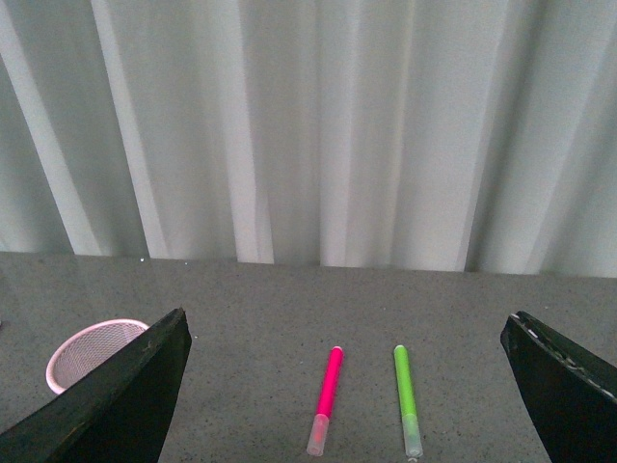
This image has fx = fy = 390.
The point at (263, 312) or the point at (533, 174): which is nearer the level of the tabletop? point at (263, 312)
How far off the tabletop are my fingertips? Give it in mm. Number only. 291
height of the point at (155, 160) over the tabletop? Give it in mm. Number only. 179
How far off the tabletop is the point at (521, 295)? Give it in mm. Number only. 0
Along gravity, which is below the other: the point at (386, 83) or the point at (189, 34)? point at (386, 83)
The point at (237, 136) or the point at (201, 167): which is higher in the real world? point at (237, 136)
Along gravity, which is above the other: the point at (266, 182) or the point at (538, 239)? point at (266, 182)
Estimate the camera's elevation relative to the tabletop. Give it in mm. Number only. 360
